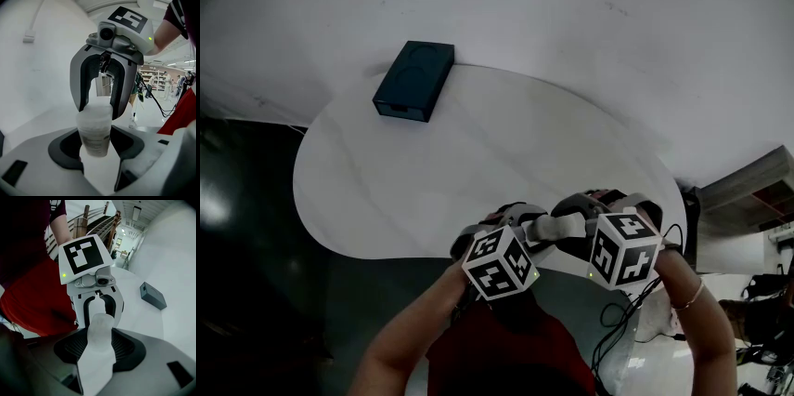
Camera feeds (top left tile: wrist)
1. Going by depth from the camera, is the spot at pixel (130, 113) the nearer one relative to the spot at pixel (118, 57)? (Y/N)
N.
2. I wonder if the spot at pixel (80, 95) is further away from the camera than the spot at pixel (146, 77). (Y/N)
N.
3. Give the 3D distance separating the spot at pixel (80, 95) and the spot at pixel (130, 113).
Approx. 34.7cm.
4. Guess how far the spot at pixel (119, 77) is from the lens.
Approx. 10.1cm.
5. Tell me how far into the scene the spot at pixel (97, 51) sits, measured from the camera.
Approx. 9.5cm.
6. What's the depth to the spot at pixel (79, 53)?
Approx. 9.4cm.
